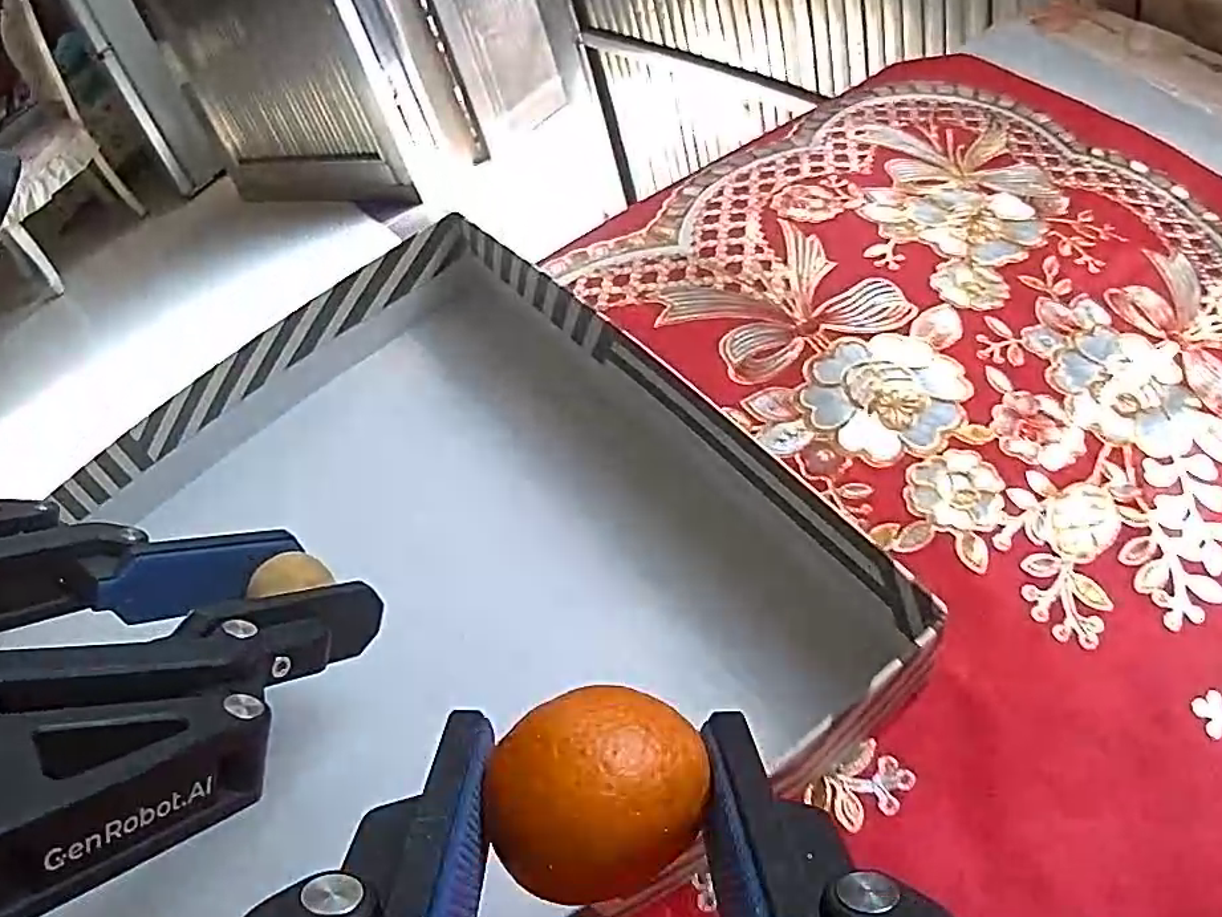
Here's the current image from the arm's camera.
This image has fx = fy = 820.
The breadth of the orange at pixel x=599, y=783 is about 0.03m.
